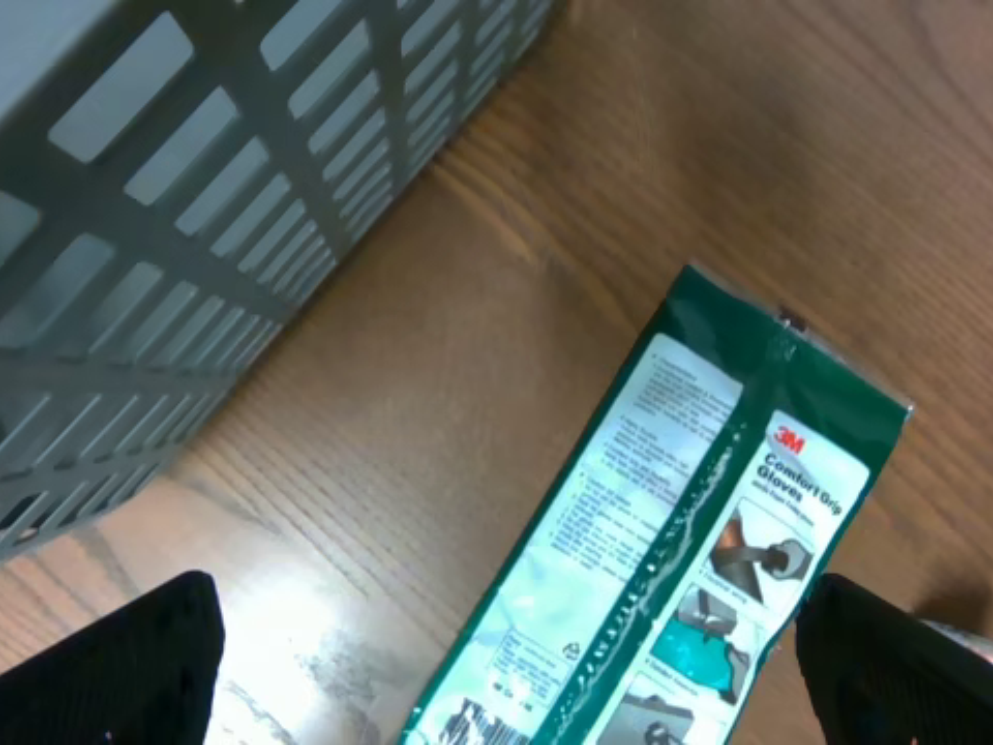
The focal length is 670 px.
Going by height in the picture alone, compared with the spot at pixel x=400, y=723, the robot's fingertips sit higher.
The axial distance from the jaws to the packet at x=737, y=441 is 21.3 cm.
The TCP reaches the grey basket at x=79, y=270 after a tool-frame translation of 8.0 cm to the left, 3.5 cm up and 5.1 cm forward.
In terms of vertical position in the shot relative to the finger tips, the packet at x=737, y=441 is further up.
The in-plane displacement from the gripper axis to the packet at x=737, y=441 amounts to 11.5 cm to the right and 10.3 cm down.
